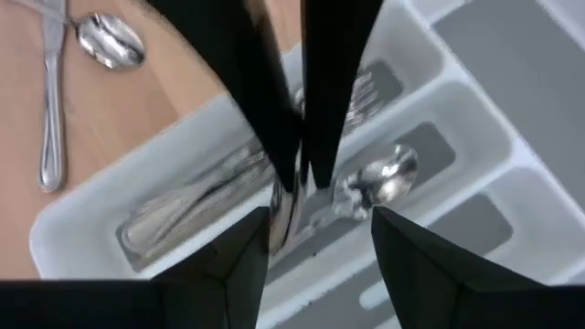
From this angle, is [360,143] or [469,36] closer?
[360,143]

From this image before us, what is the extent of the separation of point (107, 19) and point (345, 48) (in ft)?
0.849

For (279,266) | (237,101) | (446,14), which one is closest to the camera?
(237,101)

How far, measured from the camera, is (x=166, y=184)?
0.651 feet

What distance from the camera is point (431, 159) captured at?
0.200 metres

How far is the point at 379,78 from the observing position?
21.2 cm

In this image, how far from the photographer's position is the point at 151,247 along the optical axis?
0.645 ft

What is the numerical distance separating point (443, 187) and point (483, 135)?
1.50 inches

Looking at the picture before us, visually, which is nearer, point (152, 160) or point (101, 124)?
point (152, 160)

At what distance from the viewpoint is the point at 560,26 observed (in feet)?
0.681

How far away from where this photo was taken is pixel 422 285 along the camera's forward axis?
0.236 ft

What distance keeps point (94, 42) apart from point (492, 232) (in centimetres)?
32.6

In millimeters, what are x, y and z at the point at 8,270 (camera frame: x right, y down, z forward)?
(-208, 76, 215)

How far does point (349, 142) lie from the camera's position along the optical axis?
0.168 meters

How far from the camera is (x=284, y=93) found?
71 millimetres

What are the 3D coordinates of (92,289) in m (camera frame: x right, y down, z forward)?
(-0.023, 0.014, 0.034)
